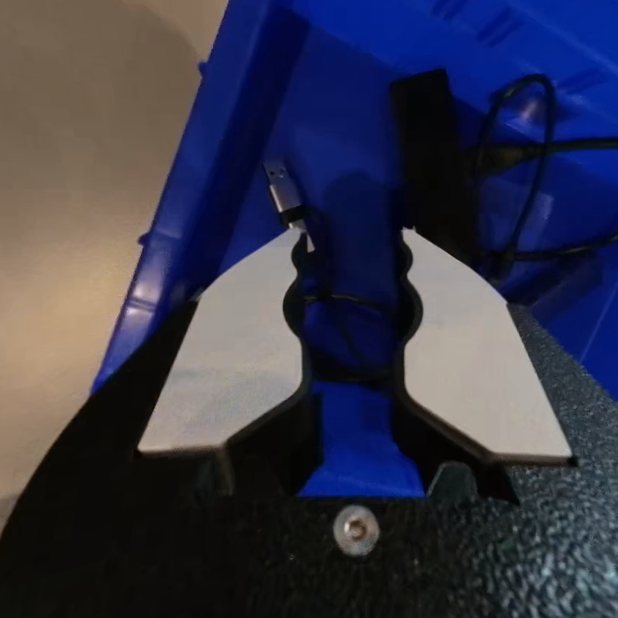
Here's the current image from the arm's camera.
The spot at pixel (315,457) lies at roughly 17.4 cm from the camera.
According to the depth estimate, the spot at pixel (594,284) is 22.8 cm from the camera.
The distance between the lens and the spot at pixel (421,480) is 18.2 cm.
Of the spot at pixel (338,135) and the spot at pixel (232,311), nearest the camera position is the spot at pixel (232,311).
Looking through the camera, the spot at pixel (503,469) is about 6.2 cm away.
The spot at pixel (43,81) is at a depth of 18.7 cm.
